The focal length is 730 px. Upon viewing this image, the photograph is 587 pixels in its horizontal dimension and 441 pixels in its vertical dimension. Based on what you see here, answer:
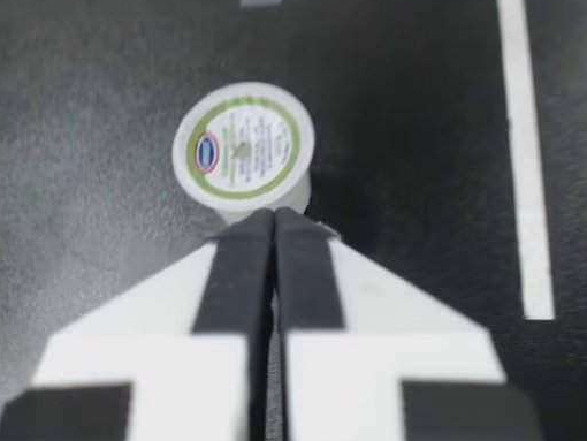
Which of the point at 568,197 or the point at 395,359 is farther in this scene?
the point at 568,197

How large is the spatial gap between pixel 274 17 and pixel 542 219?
145mm

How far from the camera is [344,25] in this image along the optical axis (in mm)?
319

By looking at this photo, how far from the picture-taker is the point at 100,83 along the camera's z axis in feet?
1.065

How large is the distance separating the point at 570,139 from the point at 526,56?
0.137 feet

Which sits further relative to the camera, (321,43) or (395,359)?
(321,43)

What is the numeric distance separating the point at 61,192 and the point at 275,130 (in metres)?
0.104

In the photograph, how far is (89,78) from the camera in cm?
32.7

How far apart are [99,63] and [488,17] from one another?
6.71 inches

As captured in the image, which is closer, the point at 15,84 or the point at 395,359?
the point at 395,359

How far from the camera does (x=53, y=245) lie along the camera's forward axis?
29.1 cm

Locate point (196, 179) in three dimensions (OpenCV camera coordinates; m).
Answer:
(-0.033, -0.014, 0.252)

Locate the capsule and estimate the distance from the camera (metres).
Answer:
(243, 151), 0.254 metres

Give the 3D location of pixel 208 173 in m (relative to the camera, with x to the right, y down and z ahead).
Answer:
(-0.029, -0.016, 0.253)

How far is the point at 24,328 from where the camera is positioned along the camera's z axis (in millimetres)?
277

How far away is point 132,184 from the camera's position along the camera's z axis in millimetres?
299

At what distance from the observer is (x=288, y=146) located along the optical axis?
0.251m

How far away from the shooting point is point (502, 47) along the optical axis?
0.303 metres
